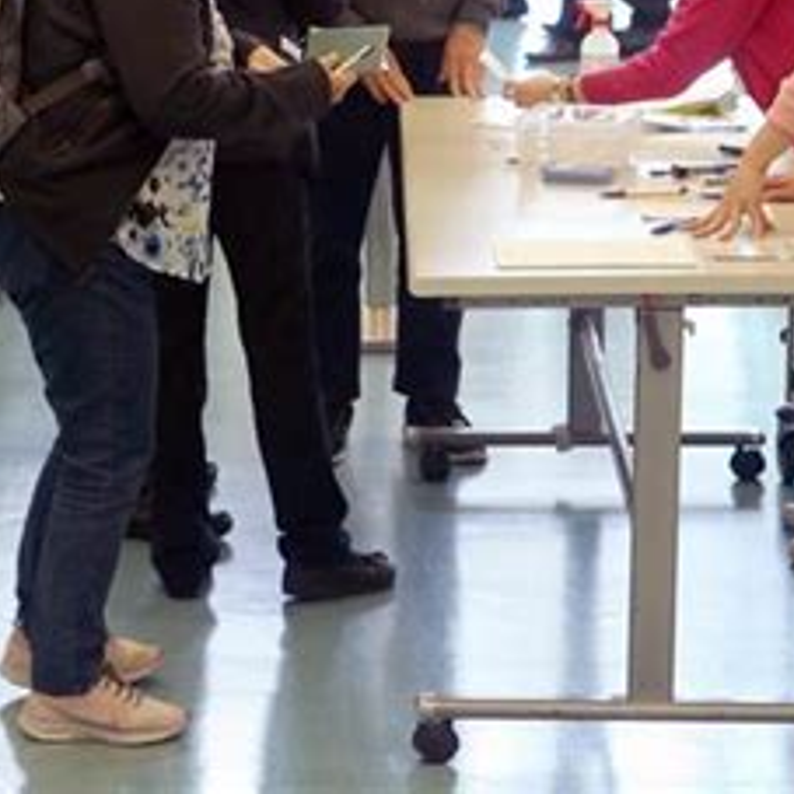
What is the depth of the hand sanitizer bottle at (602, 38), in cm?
517.2
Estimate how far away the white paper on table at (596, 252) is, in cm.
418.6
